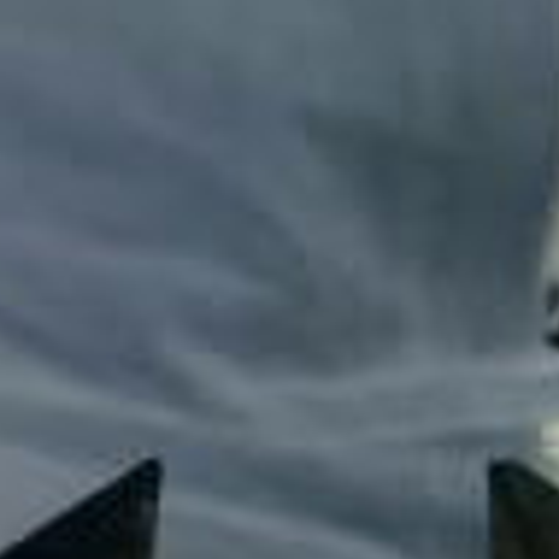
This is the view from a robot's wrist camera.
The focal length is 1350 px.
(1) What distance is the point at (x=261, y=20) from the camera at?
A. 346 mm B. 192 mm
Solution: B.
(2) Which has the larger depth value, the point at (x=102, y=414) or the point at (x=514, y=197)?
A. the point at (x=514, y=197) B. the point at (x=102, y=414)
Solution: B.
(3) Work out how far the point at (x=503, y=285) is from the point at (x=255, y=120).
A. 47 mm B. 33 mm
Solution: A.
